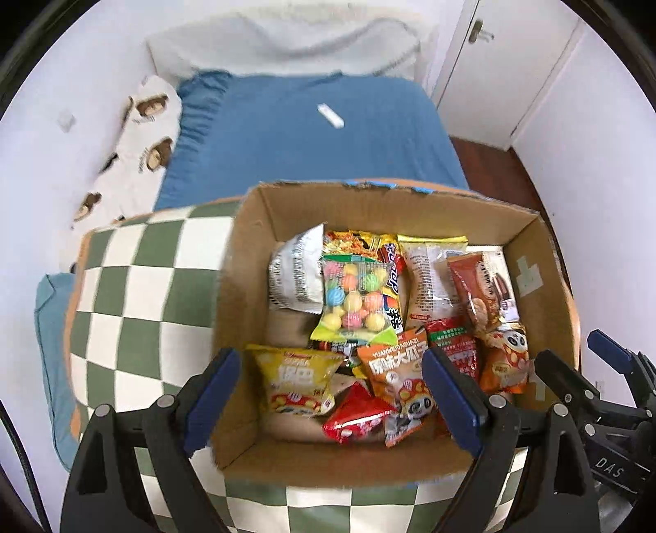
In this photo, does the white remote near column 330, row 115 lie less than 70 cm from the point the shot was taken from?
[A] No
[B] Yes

[A]

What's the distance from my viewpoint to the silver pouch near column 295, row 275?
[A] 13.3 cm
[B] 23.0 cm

[B]

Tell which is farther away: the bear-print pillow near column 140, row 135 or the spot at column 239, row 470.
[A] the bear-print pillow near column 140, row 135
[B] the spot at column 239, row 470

[A]

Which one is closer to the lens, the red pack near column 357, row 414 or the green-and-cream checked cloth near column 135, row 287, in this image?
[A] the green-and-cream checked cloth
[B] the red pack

[B]

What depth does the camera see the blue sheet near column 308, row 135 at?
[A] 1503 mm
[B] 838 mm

[B]

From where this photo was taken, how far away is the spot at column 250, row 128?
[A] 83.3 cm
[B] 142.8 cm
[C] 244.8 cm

[A]

